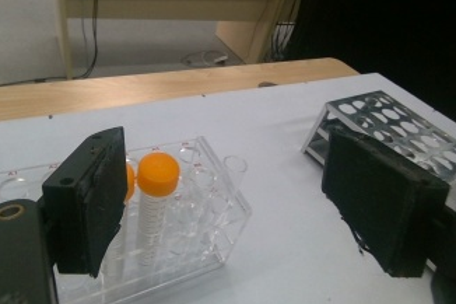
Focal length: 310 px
For this image, determine the depth of the orange cap at x=158, y=174.
A: 14.6 centimetres B: 25.9 centimetres
-> A
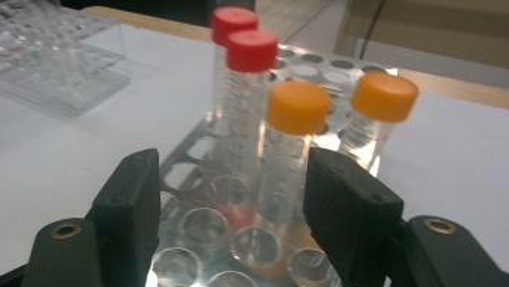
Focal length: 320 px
For this image, determine the depth of the orange cap at x=386, y=93.
A: 19.5 centimetres B: 11.1 centimetres
-> B
